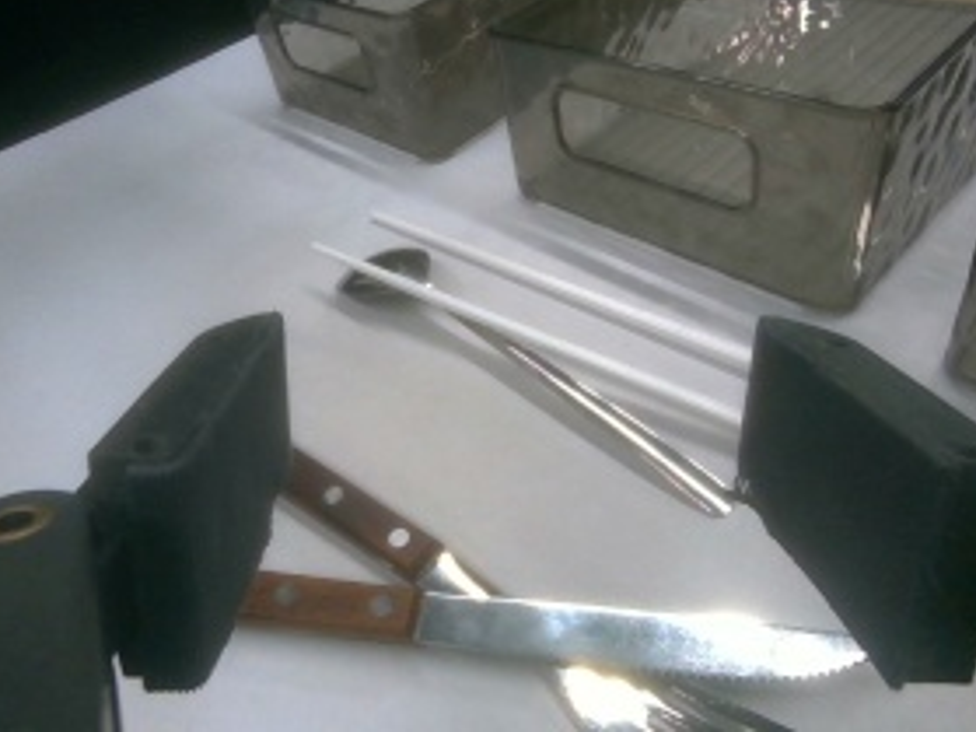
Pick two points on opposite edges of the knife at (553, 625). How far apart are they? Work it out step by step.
Actual span ~ 1.3 cm
Endpoints: (550, 660), (555, 604)
Span in pixels = sqrt((555 - 550)**2 + (660 - 604)**2) = 56 px
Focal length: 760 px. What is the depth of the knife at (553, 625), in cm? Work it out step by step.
Distance = focal length * actual span / span in pixels = 760 * 1.3 / 56 = 17.6 cm
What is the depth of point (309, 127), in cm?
43.9
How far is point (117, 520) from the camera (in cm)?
6.6
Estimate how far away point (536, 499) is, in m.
0.224
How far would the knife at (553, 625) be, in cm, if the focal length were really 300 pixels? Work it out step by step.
Distance = focal length * actual span / span in pixels = 300 * 1.3 / 56 = 7.0 cm
